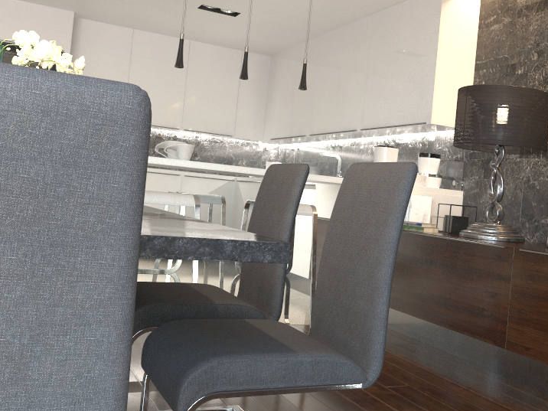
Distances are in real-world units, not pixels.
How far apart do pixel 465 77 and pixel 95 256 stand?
4.49 meters

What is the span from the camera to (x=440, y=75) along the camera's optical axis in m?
4.83

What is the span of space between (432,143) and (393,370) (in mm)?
2437

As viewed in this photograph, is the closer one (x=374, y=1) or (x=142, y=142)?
(x=142, y=142)

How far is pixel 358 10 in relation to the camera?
18.9 feet

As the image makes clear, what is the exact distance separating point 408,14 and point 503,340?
292cm

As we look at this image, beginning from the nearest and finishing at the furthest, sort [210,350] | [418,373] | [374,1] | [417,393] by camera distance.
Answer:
1. [210,350]
2. [417,393]
3. [418,373]
4. [374,1]

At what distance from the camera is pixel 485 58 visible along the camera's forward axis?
482 cm

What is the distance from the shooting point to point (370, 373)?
165 cm

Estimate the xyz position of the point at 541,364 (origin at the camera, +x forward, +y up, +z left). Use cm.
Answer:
(317, -79, -131)

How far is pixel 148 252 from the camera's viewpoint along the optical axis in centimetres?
119

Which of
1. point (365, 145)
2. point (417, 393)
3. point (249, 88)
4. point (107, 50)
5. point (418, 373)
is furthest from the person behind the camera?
point (249, 88)

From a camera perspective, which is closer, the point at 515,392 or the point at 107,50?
the point at 515,392

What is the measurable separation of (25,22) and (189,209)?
2.45m

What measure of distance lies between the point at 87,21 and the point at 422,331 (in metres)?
5.19

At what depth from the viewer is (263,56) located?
323 inches

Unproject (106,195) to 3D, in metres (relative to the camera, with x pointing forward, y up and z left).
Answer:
(0.85, 0.01, 0.20)

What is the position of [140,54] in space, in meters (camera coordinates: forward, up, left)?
(7.72, 1.66, 1.44)

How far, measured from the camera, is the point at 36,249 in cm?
84

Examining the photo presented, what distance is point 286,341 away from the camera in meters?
1.69

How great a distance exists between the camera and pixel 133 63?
25.3 ft

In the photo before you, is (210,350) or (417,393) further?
(417,393)

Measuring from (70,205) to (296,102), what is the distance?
6601mm
